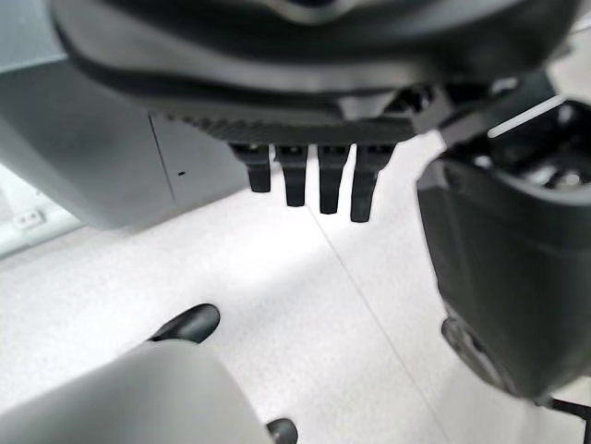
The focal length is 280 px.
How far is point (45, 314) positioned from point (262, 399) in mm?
386

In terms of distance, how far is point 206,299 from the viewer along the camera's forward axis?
533 mm

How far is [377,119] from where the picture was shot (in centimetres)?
7.6

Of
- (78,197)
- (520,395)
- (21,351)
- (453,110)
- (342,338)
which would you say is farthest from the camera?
(342,338)

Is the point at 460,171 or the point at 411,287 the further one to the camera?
the point at 411,287

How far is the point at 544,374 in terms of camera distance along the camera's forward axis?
0.075m

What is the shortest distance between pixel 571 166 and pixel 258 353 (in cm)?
55.8

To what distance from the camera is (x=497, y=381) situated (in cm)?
10.7

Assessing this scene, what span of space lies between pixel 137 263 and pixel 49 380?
0.210 m

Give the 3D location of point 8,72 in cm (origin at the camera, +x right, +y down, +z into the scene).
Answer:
(-19.2, -10.1, 17.3)

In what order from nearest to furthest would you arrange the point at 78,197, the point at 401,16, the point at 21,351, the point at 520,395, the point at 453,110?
the point at 401,16
the point at 453,110
the point at 520,395
the point at 78,197
the point at 21,351

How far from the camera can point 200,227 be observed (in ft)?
1.854

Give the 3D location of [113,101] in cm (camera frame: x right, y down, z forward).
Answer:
(-16.6, -11.0, 23.6)

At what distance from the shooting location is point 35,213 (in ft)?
1.428

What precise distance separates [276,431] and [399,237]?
20.20 inches

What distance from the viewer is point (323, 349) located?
1.910 ft

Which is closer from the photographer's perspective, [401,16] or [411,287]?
[401,16]

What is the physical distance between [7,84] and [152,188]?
21.4 cm

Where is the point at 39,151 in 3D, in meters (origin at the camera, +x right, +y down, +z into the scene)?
(-0.234, -0.069, 0.240)

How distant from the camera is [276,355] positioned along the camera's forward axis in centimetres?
54.8

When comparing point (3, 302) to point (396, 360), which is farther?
point (396, 360)

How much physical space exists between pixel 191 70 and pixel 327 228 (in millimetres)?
615

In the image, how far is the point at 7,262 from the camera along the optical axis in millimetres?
442
